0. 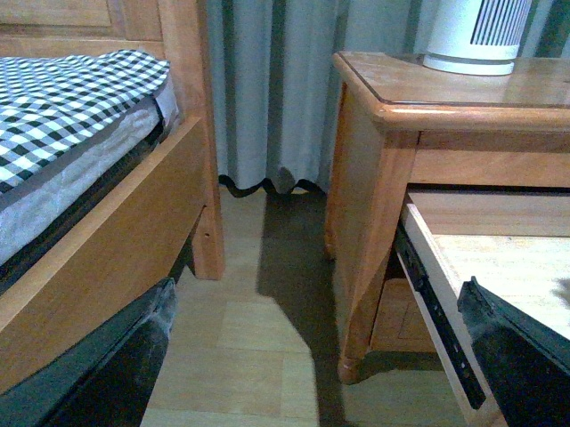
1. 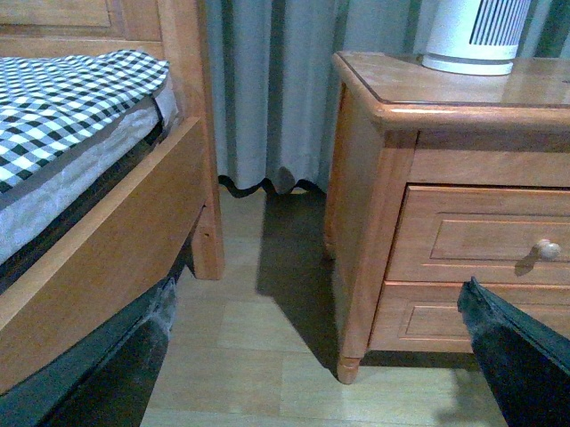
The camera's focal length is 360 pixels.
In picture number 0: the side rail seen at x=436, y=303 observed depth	325 millimeters
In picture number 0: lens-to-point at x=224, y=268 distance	868 millimeters
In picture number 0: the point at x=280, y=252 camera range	936 millimeters
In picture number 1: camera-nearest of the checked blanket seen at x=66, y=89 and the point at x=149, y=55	The checked blanket seen at x=66, y=89
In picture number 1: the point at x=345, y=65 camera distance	545 millimeters
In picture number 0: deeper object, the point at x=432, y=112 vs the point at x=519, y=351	The point at x=432, y=112
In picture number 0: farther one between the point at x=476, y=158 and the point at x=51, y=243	The point at x=476, y=158
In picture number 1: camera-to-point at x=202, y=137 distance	616 millimeters
